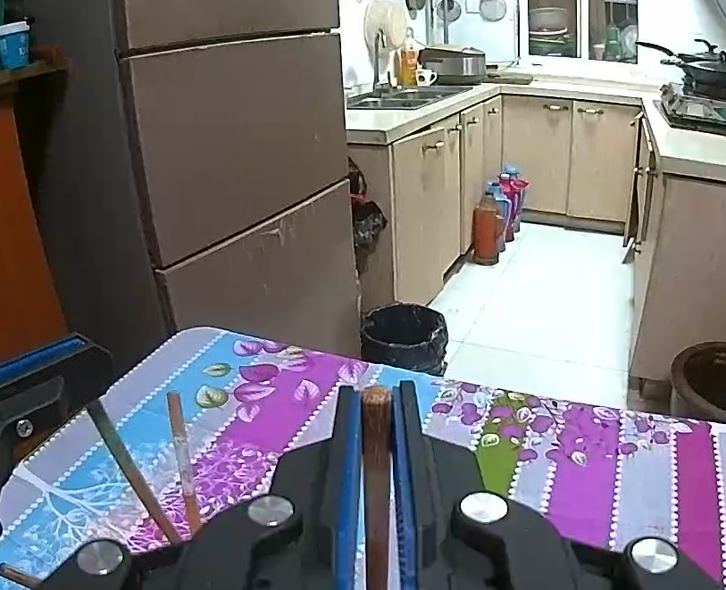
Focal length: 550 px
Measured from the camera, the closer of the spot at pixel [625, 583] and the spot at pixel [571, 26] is the spot at pixel [625, 583].
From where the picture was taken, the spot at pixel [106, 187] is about 854 mm away.
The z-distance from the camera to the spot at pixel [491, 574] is 70 mm.
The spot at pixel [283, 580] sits 69 mm from the camera.
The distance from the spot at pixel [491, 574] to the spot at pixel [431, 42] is 3390 mm.
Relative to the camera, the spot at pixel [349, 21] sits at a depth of 2271 mm.
